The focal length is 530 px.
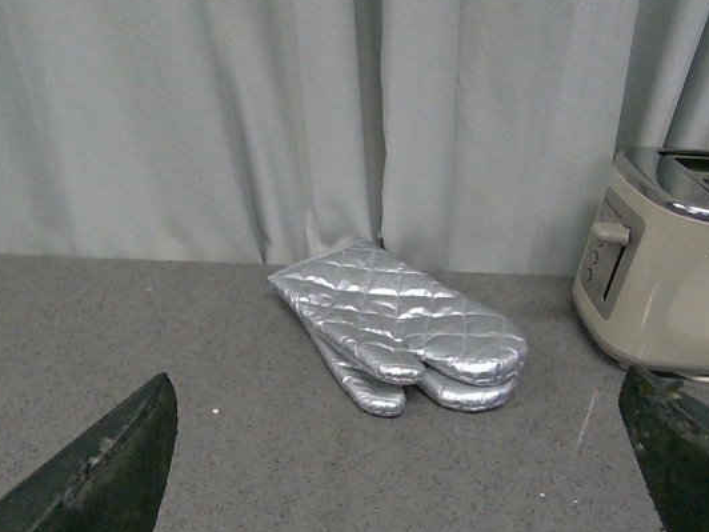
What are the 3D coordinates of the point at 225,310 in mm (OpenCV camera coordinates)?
(-146, 50, 599)

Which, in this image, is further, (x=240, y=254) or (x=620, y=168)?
(x=240, y=254)

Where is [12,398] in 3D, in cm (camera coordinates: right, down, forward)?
(-30.9, 11.9, 46.6)

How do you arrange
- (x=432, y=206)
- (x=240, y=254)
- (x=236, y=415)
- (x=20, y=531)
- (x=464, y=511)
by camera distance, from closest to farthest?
1. (x=20, y=531)
2. (x=464, y=511)
3. (x=236, y=415)
4. (x=432, y=206)
5. (x=240, y=254)

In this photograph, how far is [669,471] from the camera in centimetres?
8.4

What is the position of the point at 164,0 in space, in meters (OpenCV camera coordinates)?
(-0.188, -0.262, 0.529)

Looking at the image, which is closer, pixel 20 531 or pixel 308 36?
pixel 20 531

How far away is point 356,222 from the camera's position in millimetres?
655

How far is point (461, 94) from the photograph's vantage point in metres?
0.574

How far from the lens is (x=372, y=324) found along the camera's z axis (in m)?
0.526

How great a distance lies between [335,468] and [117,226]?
436 mm

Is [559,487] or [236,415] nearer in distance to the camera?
[559,487]

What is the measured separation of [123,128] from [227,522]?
44.5 centimetres

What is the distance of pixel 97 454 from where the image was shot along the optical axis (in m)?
0.073

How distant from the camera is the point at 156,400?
0.284 ft

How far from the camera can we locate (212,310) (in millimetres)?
598

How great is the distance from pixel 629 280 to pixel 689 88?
0.244 m

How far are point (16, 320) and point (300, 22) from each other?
435 millimetres

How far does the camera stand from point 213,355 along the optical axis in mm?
531

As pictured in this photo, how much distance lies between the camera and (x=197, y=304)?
0.607 meters

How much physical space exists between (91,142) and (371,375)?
42.5cm

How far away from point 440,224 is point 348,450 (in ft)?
1.031

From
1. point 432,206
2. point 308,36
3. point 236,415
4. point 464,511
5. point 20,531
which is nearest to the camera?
point 20,531
